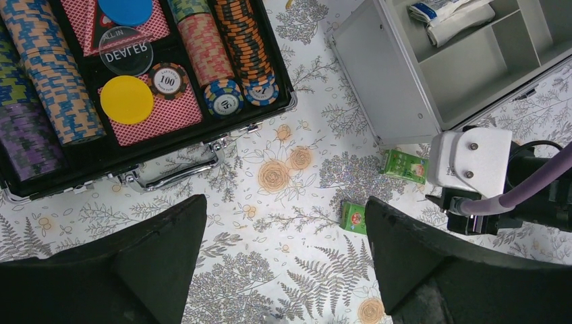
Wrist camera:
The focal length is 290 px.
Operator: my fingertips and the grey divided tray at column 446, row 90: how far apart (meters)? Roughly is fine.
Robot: ~0.28 meters
